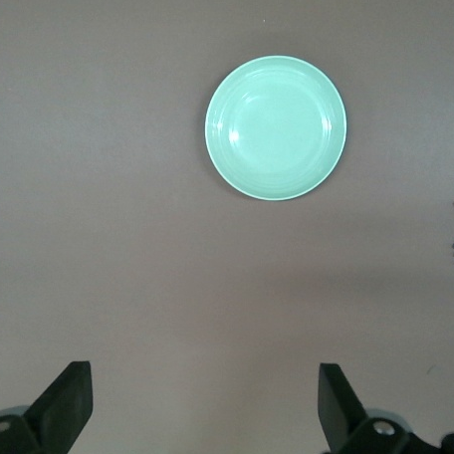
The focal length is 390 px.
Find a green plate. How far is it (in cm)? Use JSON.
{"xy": [276, 127], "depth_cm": 56.6}
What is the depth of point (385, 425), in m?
0.104
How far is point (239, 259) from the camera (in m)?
0.606
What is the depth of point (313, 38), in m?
0.547
